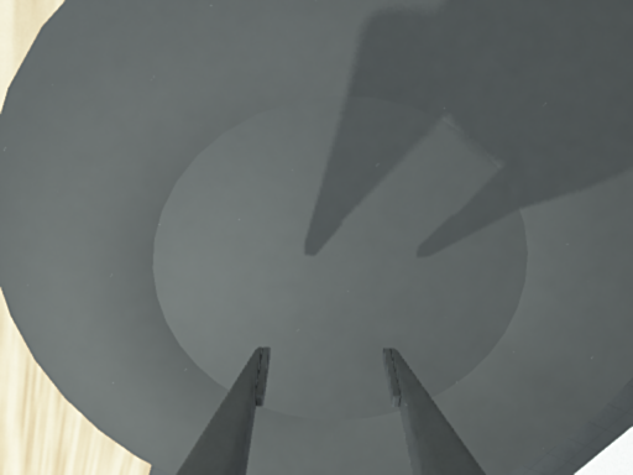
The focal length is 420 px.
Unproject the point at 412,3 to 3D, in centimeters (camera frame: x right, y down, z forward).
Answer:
(2.8, -6.8, 12.2)

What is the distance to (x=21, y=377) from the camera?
7.84 inches

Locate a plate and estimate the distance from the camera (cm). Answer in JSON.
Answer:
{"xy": [325, 219], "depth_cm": 15.9}

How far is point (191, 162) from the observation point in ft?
0.49

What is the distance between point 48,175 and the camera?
0.14 metres

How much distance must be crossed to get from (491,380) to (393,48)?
0.484 ft

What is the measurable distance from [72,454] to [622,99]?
0.953 feet

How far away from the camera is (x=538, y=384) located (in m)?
0.18

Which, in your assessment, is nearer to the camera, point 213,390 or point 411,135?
point 411,135

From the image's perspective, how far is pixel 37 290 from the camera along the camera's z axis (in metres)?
0.16

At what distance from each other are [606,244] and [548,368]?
60 mm

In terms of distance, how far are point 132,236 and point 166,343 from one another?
0.171 feet

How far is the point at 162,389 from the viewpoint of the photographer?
189 mm

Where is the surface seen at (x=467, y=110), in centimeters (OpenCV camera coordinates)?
(5.0, -4.2, 13.9)

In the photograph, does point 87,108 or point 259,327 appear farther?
point 259,327

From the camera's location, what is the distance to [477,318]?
17.8cm

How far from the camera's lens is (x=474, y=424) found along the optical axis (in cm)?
19.7

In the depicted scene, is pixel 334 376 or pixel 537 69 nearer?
pixel 537 69
